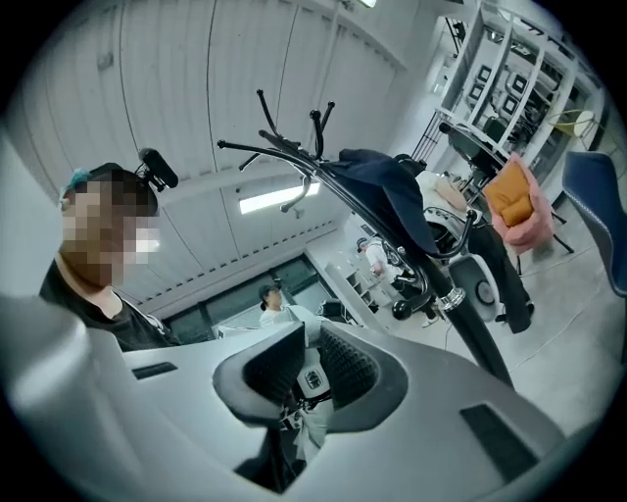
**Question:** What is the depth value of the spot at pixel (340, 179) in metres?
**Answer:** About 0.3 meters

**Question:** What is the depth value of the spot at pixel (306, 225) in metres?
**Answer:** About 3.3 meters

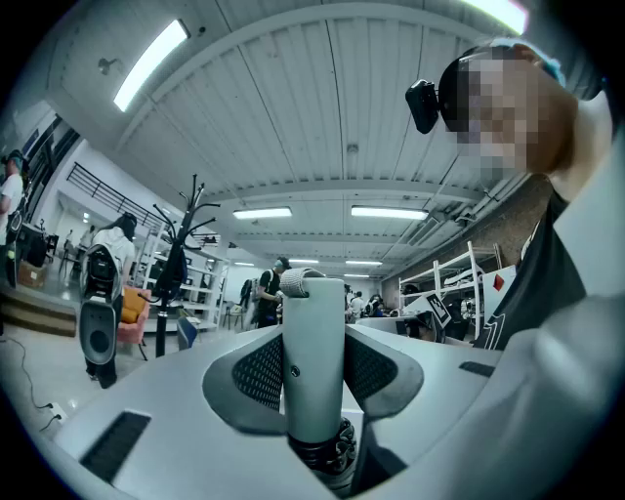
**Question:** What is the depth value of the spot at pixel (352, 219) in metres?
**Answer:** About 2.9 meters

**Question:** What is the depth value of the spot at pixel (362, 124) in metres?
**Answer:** About 1.2 meters

